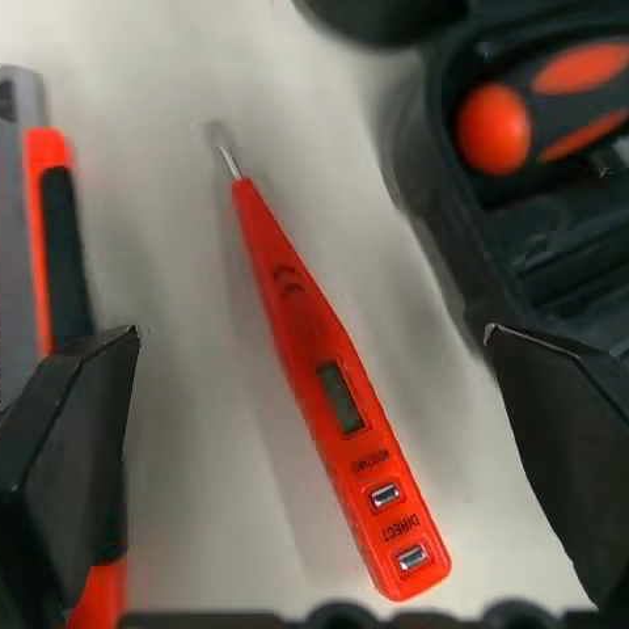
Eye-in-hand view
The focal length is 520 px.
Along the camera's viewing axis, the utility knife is 11.3 centimeters out.
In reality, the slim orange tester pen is 1.7 centimeters wide.
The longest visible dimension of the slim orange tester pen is 11.4 centimeters.
